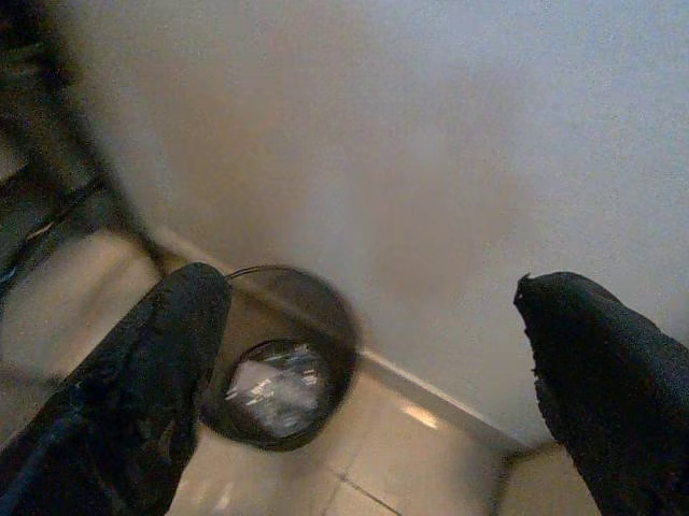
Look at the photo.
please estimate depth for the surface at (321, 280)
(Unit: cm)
66.6 centimeters
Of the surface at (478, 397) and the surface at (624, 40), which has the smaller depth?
The surface at (624, 40)
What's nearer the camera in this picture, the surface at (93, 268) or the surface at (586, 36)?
The surface at (586, 36)
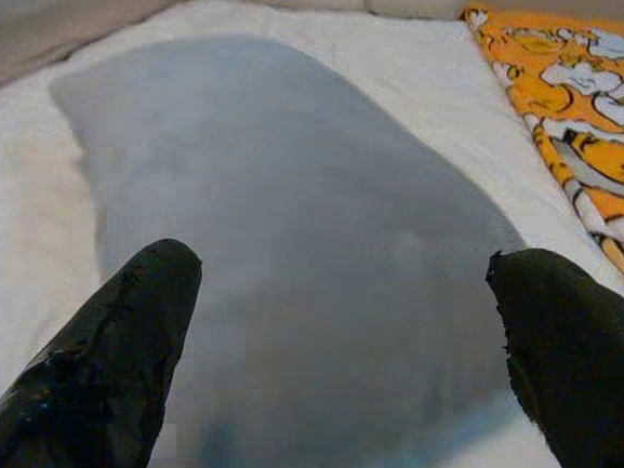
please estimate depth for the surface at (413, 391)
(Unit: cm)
18.9 centimeters
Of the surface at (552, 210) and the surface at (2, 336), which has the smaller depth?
The surface at (2, 336)
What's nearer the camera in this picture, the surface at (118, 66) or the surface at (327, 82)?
The surface at (327, 82)
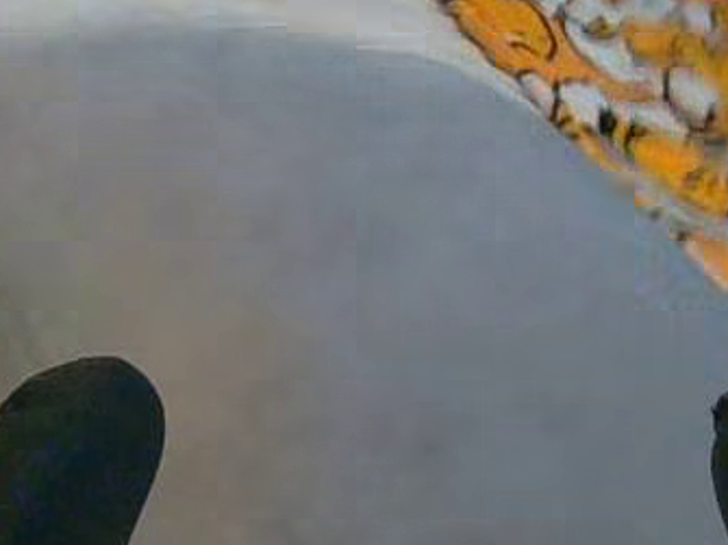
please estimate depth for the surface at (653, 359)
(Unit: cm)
21.8 centimeters
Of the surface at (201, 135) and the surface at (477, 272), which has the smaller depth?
The surface at (477, 272)
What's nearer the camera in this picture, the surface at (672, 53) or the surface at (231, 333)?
The surface at (231, 333)
